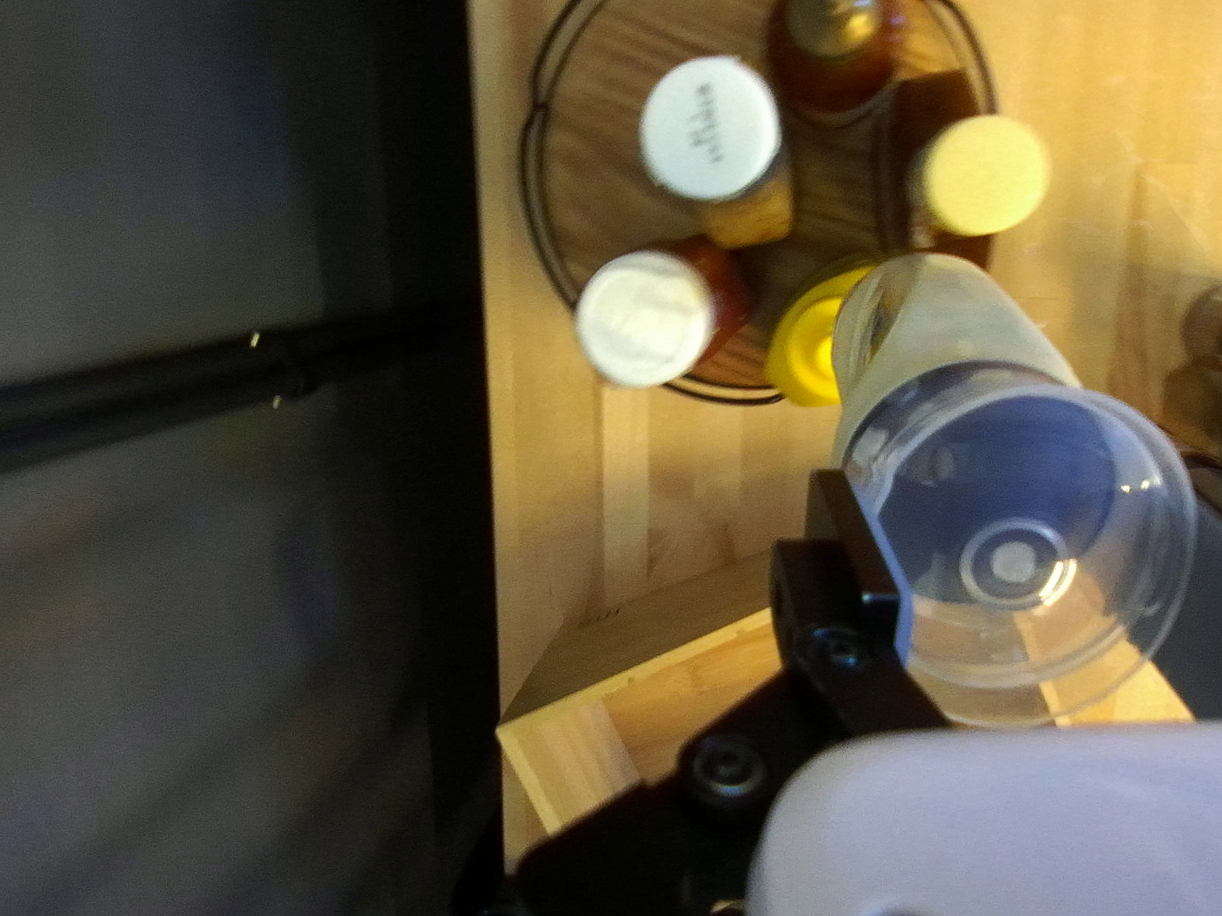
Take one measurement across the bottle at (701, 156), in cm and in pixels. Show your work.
Physical span ≈ 4.2 cm
Opposite edges: (647, 167), (782, 140)
Apparent span = √((782 - 647)² + (167 - 140)²) = 138 px
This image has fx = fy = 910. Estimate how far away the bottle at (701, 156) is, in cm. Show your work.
Depth = focal length × physical span / apparent span = 910 × 4.2 / 138 = 27.7 cm
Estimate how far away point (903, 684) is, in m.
0.106
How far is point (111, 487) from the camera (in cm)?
48.9
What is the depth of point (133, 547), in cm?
50.4
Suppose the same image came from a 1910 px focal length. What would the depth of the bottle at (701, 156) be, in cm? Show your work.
Depth = focal length × physical span / apparent span = 1910 × 4.2 / 138 = 58.1 cm
